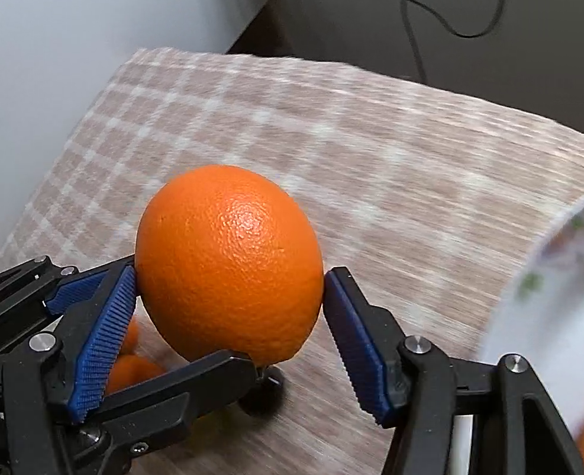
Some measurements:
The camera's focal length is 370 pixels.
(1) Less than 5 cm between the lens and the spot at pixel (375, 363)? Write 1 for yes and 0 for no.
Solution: 0
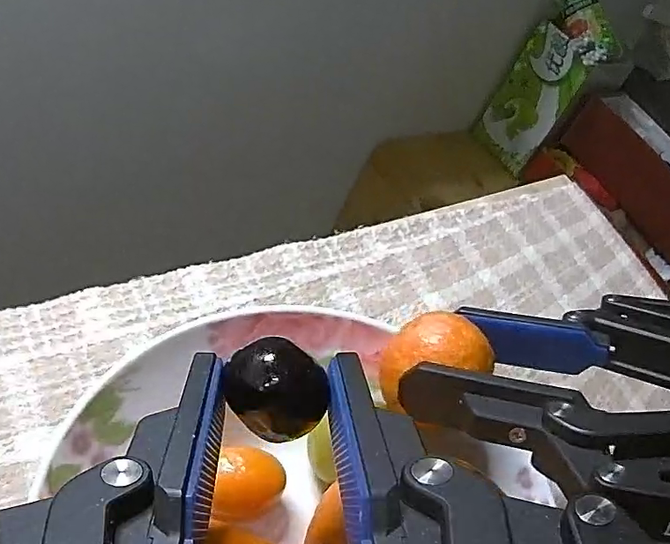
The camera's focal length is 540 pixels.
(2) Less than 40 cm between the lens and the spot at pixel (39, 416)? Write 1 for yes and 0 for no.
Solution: 1
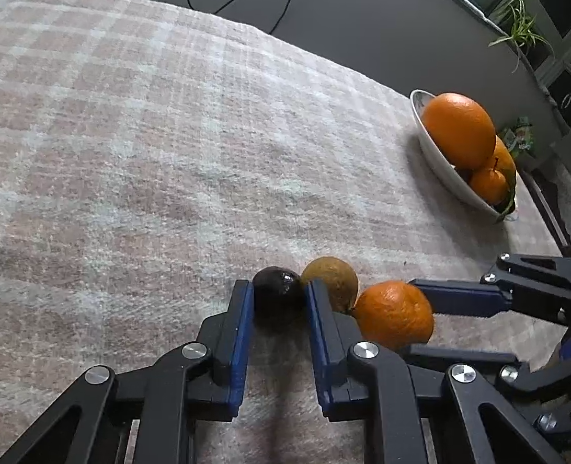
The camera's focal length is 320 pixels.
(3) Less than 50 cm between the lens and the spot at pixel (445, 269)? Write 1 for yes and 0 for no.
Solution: 1
